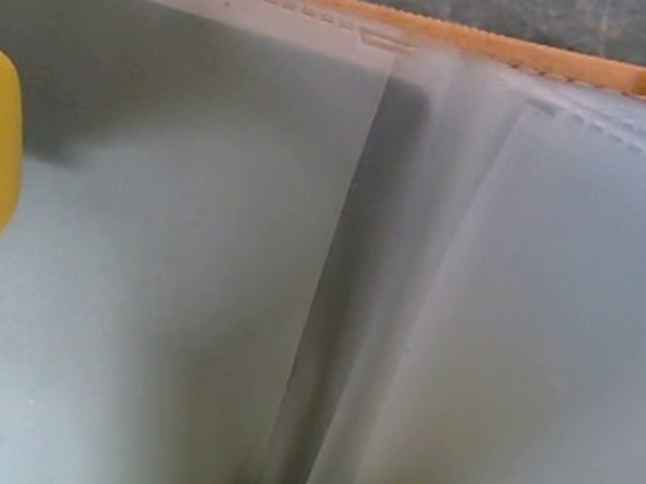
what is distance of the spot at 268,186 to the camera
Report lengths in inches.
3 inches
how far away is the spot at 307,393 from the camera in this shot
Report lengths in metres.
0.09 metres
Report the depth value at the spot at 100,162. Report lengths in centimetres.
9 centimetres
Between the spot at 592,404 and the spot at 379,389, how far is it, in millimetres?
24 millimetres
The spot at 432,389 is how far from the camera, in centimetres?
9 centimetres
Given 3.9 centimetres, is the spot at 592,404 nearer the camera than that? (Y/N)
N
